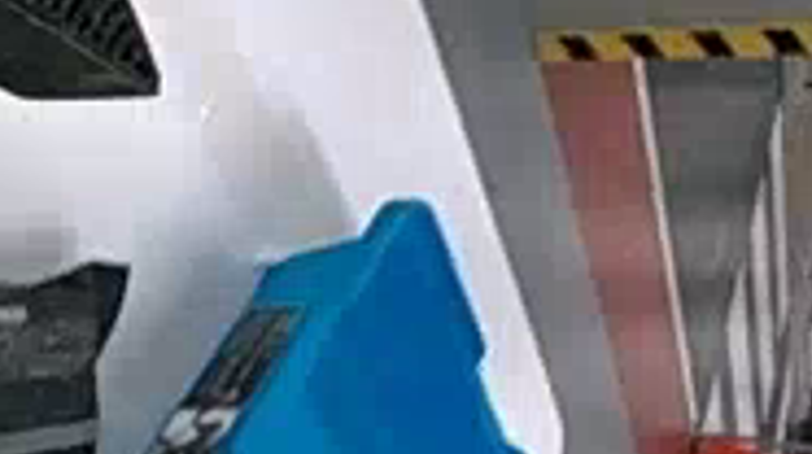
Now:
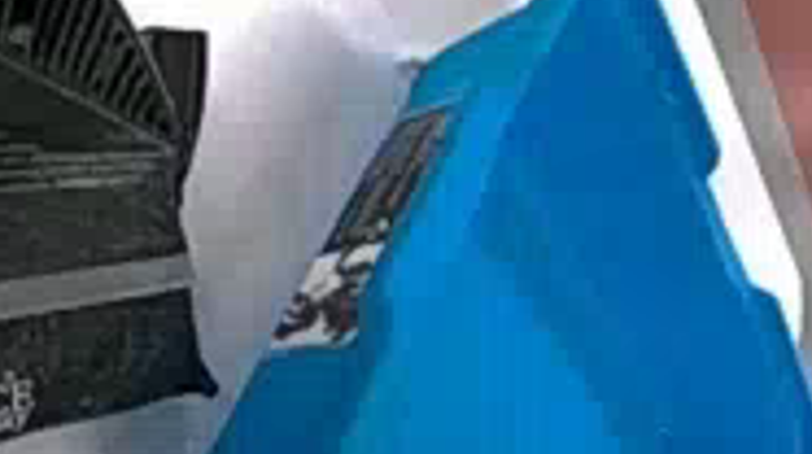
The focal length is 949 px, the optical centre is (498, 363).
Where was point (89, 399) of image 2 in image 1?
out of view
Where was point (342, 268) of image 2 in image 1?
[199, 423]
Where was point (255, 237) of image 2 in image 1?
[133, 393]
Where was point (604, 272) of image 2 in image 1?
[395, 423]
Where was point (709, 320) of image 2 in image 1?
out of view
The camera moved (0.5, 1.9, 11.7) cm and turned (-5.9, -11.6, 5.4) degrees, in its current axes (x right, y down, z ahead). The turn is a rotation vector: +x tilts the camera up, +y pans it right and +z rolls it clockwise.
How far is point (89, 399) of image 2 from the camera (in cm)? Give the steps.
Match in image 1: out of view, so can't triangulate
Depth by eye ≈ 20.1 cm
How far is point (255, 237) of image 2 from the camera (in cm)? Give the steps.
Match in image 1: (133, 393)
Lens distortion: small
Corrected for the turn = (133, 393) rotated by (5.9, 11.6, -5.4) degrees = (340, 320)
Shift in x = 340 − 255 = 85 px
Pixels from centre = 340 − 498 = -158 px
Depth = (focal length × move right − pixels from centre × move ahead) ÷ shift = (949 × 0.5 − (-158) × 11.7) ÷ 85 = (474.5 − (-1848.6)) ÷ 85 = 2323.1 ÷ 85 = 27.3 cm
